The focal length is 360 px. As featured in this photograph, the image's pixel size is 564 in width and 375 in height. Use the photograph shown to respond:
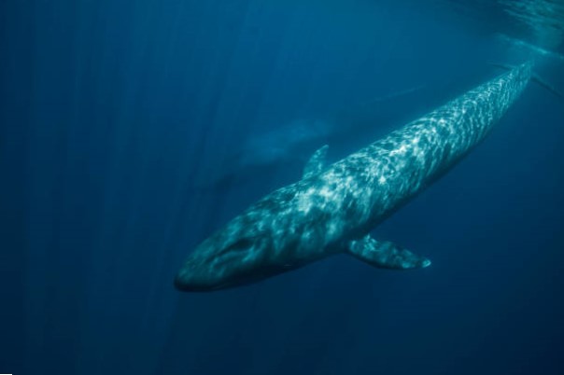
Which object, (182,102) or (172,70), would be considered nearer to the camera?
(182,102)

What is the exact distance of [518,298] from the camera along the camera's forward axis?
18.6m

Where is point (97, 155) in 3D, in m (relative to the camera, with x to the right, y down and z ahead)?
(-9.28, -1.62, 18.30)

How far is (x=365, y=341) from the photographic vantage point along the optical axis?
45.6 ft

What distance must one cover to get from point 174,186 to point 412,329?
1189 centimetres

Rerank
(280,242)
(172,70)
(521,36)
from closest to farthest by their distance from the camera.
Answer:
(280,242) < (521,36) < (172,70)

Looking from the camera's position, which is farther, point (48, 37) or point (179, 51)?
point (179, 51)

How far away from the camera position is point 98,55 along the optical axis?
3197cm

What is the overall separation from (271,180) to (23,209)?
34.4 feet

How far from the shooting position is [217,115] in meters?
23.3

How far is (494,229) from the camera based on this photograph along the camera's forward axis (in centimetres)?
2012

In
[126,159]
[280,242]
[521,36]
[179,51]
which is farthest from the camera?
[179,51]

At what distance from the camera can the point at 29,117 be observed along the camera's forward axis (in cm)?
1792

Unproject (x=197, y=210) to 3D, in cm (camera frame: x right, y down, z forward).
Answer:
(-320, 87, 1378)

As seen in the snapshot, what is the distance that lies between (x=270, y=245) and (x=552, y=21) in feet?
73.3

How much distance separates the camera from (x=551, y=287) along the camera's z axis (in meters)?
19.3

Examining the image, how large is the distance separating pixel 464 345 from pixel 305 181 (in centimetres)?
1373

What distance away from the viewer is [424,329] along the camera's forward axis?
1508 cm

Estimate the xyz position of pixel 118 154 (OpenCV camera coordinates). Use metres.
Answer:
(-8.20, -1.66, 18.20)

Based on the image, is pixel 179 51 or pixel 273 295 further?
pixel 179 51

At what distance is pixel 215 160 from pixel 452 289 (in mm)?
11807

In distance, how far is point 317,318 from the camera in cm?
1264

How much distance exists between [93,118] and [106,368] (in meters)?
14.4
